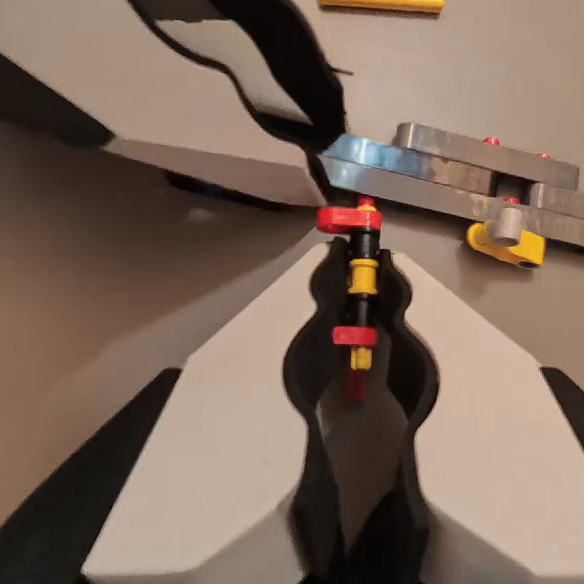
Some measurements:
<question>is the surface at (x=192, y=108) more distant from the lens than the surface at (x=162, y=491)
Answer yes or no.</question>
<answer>yes</answer>
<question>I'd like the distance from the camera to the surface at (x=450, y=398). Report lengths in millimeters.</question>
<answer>85 millimetres</answer>
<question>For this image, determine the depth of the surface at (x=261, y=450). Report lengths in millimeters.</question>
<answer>80 millimetres</answer>
